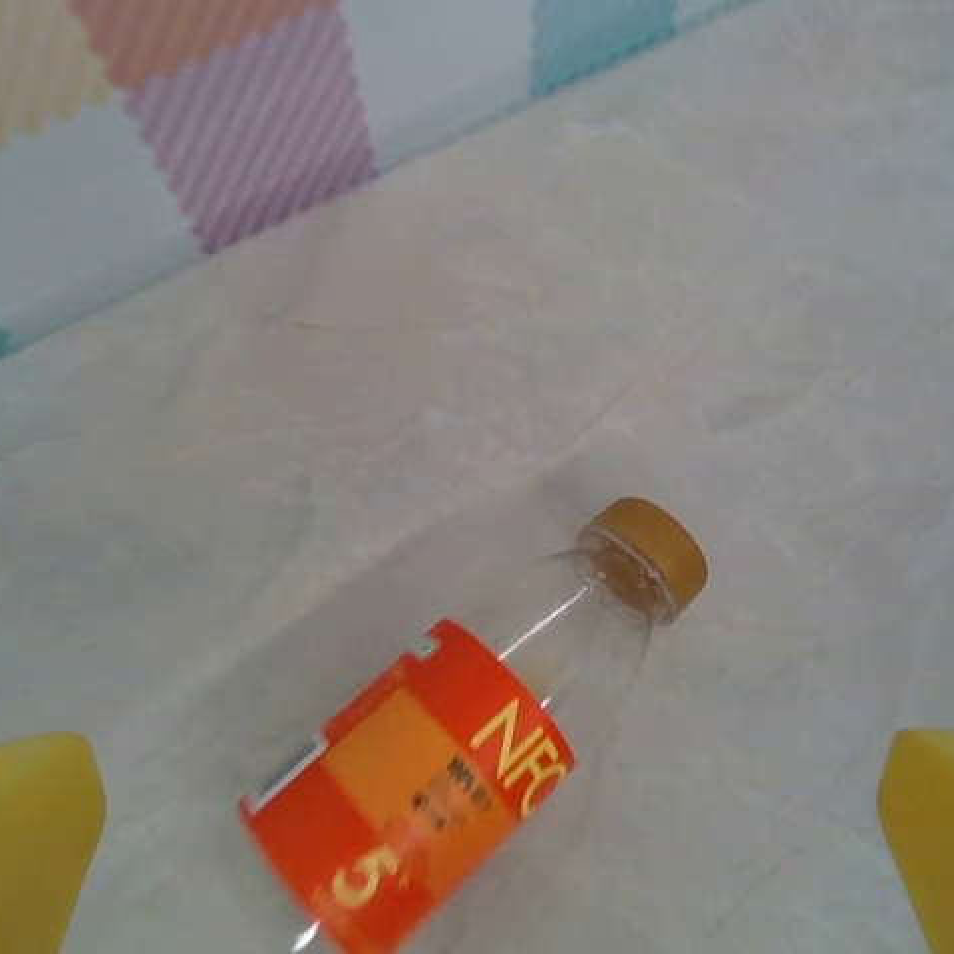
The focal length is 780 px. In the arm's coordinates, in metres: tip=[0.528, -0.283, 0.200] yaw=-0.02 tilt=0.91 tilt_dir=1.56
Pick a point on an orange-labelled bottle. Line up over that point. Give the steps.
Orange-labelled bottle: pixel (436, 776)
Going straight down, the gripper lands at: (495, 821)
Error right in the picture ~ -0.015 m
Error up in the picture ~ 0.011 m
Picture right, in the arm's axes = (cos(yaw), sin(yaw)) = (cos(-0.02), sin(-0.02)) = (1.000, -0.020)
Picture up, in the arm's axes = (-sin(yaw), cos(yaw)) = (0.020, 1.000)
Move = error right * picture right + error up * picture up = -0.015 * (1.000, -0.020) + 0.011 * (0.020, 1.000) = (-0.015, 0.011) m
New position = tip + move = (0.528, -0.283) + (-0.015, 0.011) = (0.513, -0.272) m
Distance to move = sqrt((-0.015)**2 + 0.011**2) = 0.019 m
Lined up before the move (within 0.02 m)? 0.019 < 0.02, so yes
